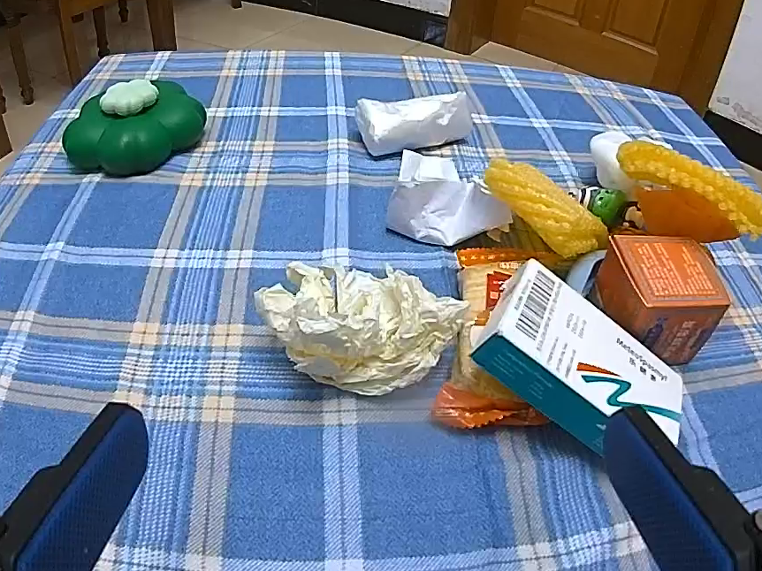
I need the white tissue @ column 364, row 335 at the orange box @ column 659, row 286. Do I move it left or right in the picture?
right
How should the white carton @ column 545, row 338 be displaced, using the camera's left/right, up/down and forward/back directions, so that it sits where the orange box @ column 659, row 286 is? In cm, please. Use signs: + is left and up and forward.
(-6, +2, +2)
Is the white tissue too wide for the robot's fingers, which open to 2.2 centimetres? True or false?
True
